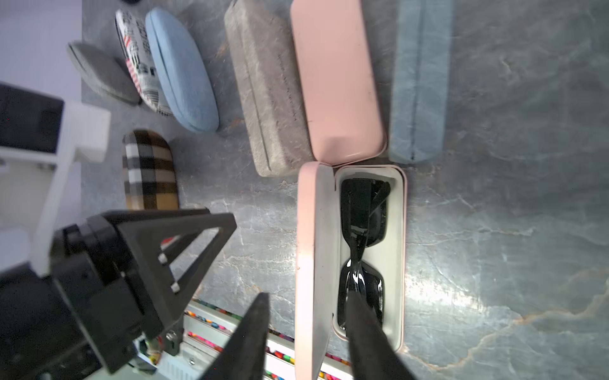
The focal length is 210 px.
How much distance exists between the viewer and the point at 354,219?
207 mm

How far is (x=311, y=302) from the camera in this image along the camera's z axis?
0.501 feet

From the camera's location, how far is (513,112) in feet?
0.56

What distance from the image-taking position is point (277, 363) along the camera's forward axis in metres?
0.26

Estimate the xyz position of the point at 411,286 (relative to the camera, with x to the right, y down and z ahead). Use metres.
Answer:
(0.100, 0.089, 0.201)

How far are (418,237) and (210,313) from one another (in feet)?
0.98

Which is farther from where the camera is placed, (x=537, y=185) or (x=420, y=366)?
(x=420, y=366)

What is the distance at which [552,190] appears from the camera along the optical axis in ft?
0.53

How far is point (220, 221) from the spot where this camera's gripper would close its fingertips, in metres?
0.11

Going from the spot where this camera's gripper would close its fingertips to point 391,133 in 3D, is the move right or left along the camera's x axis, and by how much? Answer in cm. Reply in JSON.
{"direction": "right", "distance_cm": 6.1}

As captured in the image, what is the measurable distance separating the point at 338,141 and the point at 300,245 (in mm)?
96

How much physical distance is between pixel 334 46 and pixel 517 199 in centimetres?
19.5

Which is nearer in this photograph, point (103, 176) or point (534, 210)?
point (534, 210)

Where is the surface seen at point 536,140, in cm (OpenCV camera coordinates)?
(18.0, -3.2, 16.6)

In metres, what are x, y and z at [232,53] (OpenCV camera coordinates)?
(-0.070, -0.118, 0.205)

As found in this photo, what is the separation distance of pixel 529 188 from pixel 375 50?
0.567 feet

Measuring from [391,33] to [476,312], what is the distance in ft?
0.82

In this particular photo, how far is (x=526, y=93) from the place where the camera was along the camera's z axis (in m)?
0.17

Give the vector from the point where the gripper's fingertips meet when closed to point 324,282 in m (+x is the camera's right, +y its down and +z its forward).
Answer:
(0.015, 0.025, 0.080)

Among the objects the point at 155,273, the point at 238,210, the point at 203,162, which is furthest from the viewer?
the point at 203,162

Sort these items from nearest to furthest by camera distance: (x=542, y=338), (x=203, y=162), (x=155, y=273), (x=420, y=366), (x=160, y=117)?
1. (x=155, y=273)
2. (x=542, y=338)
3. (x=420, y=366)
4. (x=203, y=162)
5. (x=160, y=117)

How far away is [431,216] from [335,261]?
0.10 meters

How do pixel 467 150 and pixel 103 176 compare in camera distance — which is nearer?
pixel 467 150

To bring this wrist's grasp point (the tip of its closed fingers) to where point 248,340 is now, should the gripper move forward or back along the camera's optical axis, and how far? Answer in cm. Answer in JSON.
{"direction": "back", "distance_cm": 2.9}

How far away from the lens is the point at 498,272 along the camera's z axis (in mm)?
176

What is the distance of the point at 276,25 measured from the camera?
8.73 inches

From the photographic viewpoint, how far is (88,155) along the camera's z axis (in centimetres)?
11.8
